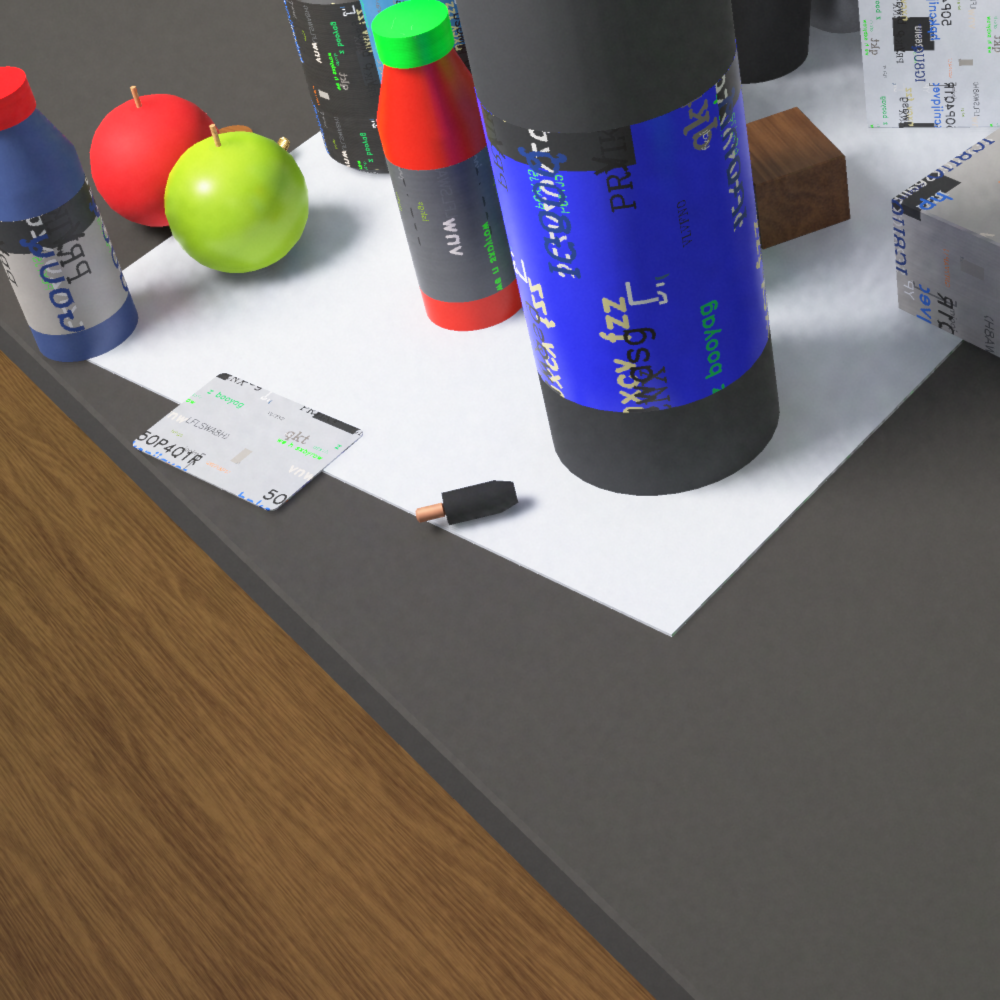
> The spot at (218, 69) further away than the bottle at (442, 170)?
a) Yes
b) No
a
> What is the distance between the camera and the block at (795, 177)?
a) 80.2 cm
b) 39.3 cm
a
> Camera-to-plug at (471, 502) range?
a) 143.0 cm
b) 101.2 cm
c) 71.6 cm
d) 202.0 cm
c
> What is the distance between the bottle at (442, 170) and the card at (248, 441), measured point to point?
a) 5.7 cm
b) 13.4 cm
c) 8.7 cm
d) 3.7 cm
b
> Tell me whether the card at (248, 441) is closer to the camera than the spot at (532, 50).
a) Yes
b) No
b
